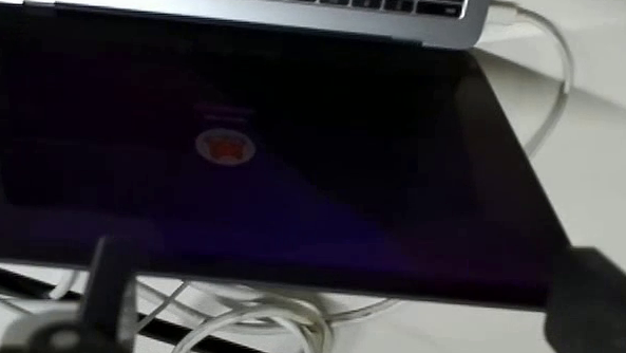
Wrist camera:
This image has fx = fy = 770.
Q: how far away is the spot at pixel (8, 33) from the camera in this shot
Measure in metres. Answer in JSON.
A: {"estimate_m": 0.409}
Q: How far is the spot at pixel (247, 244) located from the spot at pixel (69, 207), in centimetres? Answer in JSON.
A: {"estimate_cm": 7.5}
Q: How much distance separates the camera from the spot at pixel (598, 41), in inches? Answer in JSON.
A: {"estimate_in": 19.9}
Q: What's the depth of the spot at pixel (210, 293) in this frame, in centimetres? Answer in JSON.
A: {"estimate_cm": 53.1}
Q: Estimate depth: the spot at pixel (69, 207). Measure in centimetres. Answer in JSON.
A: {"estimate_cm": 31.0}
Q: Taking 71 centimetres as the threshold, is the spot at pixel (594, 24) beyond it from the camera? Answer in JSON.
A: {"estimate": false}
